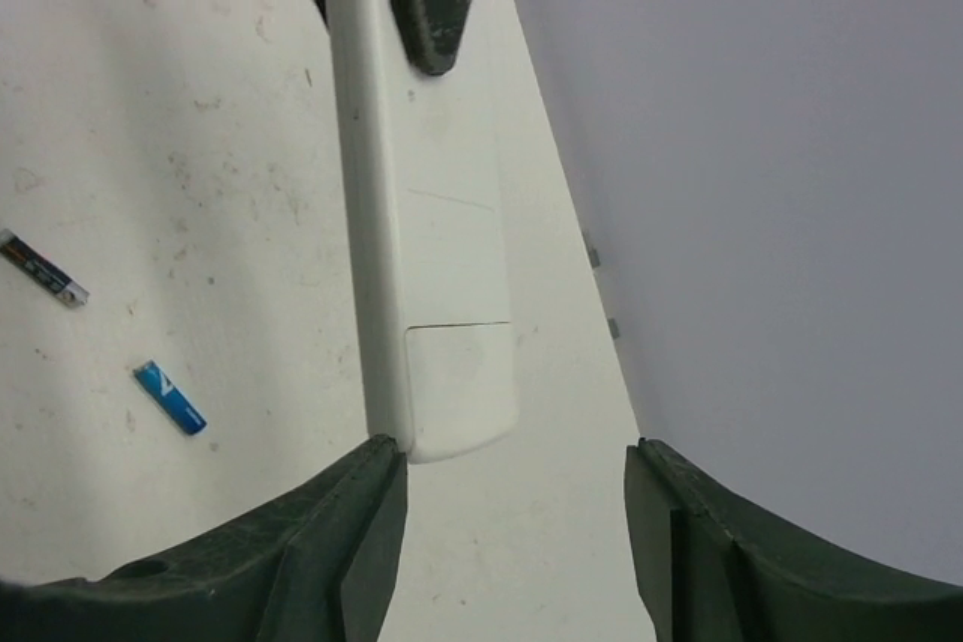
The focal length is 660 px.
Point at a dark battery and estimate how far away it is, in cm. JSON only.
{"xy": [8, 244], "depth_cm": 28.5}
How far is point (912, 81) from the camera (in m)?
0.60
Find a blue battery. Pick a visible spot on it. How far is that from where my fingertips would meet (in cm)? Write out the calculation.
Where the fingertips would meet: at (513, 440), depth ≈ 14.9 cm
Blue battery: at (149, 375), depth ≈ 32.2 cm
Ahead = object depth - fingertip depth = 32.2 - 14.9 = 17.3 cm
Right of the fingertips ≈ -18.5 cm
Down from the fingertips ≈ -1.1 cm
Total distance = √(ahead² + right² + down²) = √(17.3² + (-18.5)² + (-1.1)²) = 25.4 cm
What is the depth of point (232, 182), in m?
0.39
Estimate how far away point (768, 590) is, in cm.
6.5
